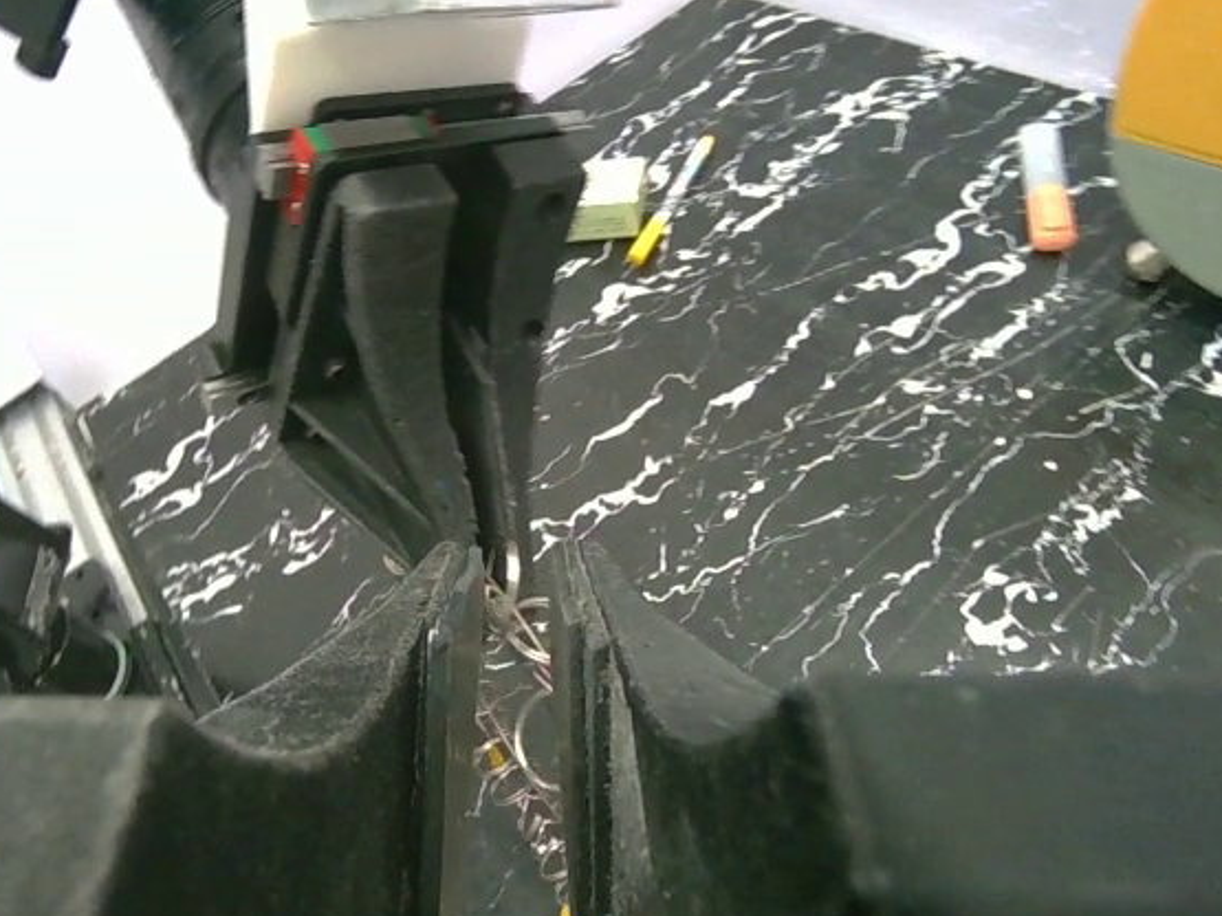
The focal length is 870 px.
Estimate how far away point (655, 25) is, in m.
0.825
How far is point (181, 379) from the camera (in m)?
0.681
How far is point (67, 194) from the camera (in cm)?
64.5
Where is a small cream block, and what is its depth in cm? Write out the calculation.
Location: (613, 194)
Edge pixels: (607, 159), (607, 238)
Apparent size = 238 - 159 = 79 px
Actual size ≈ 6.0 cm
Depth = focal length * actual size / apparent size = 870 * 6.0 / 79 = 66.1 cm
